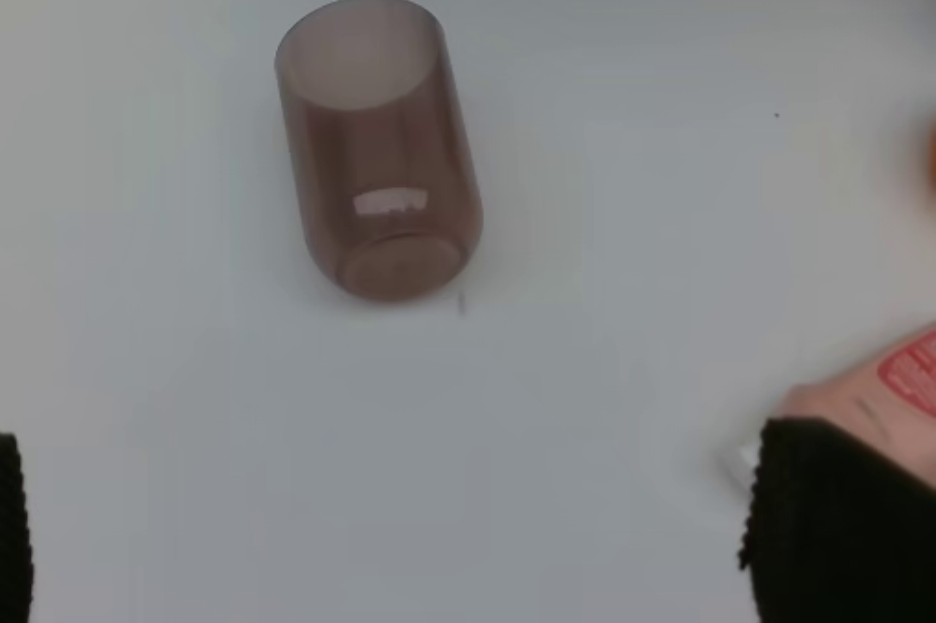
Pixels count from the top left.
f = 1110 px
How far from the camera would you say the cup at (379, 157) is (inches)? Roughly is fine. About 16 inches.
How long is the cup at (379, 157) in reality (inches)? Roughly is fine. Estimated 5 inches.
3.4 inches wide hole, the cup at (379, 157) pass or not Yes.
